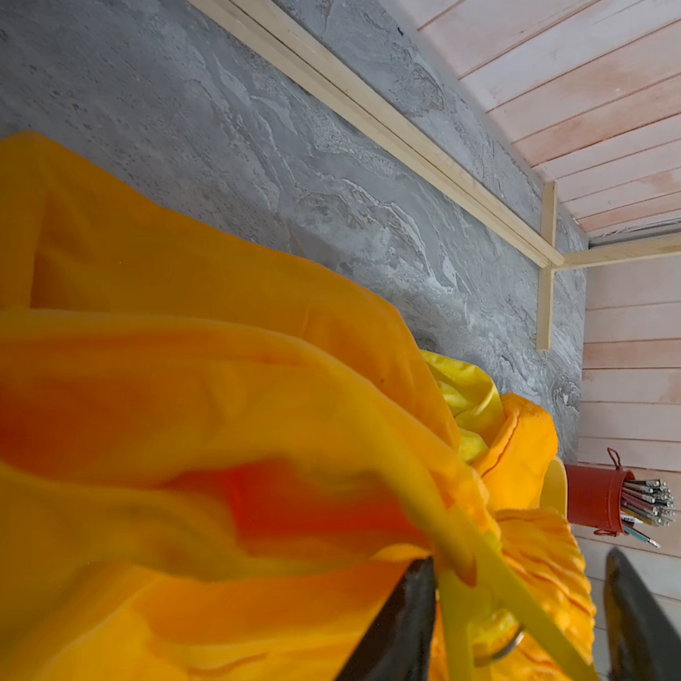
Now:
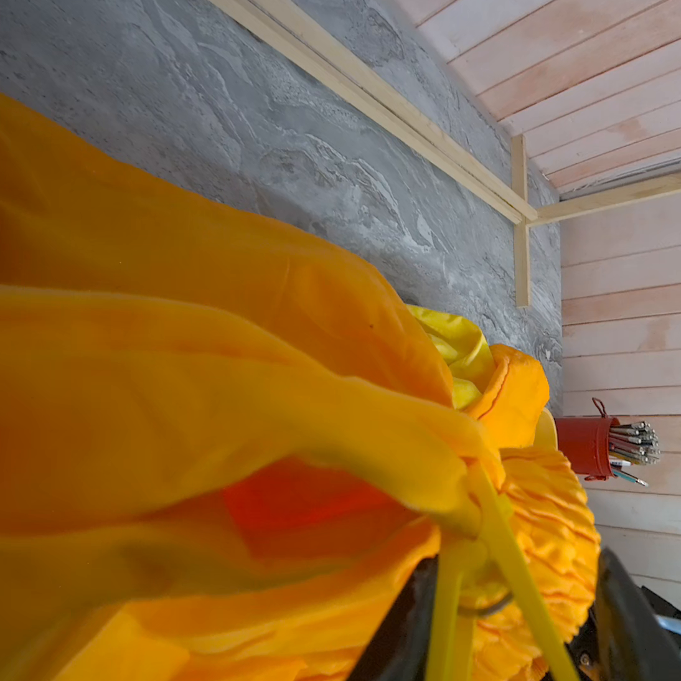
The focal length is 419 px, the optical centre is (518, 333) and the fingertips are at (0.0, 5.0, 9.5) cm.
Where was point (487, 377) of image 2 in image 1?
[495, 430]
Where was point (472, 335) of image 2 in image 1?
[483, 384]
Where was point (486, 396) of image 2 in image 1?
[492, 450]
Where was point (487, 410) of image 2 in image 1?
[493, 465]
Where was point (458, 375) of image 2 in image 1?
[466, 427]
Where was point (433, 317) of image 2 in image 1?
[447, 364]
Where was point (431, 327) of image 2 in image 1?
[444, 374]
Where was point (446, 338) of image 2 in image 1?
[457, 386]
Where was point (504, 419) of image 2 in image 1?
[509, 474]
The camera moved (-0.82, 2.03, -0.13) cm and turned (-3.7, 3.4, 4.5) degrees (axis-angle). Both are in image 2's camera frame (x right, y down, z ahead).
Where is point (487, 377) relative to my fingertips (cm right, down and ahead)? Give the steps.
Same point in image 1: (495, 430)
Lens distortion: small, but non-square pixels can throw off triangulation
Depth by eye ≈ 33.9 cm
Right of the camera ≈ -2.5 cm
Down from the camera ≈ 3.4 cm
From the fingertips = (right, down, depth) − fingertips = (-2.5, 3.4, 33.9) − (0.0, 5.0, 9.5) = (-2.5, -1.6, 24.4) cm
Is that point where the fingertips would close? no
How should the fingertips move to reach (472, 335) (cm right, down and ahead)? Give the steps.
Same point in image 1: (483, 384)
Lens distortion: small, but non-square pixels can throw off triangulation
Depth by eye ≈ 34.8 cm
Right of the camera = (x − centre x) × depth ÷ focal length = (472 − 518) × 34.8 ÷ 419 = -3.8 cm
Down from the camera = (y − centre y) × depth ÷ focal length = (335 − 333) × 34.8 ÷ 419 = 0.2 cm
From the fingertips = (right, down, depth) − fingertips = (-3.8, 0.2, 34.8) − (0.0, 5.0, 9.5) = (-3.8, -4.8, 25.3) cm
Is that point where the fingertips would close? no
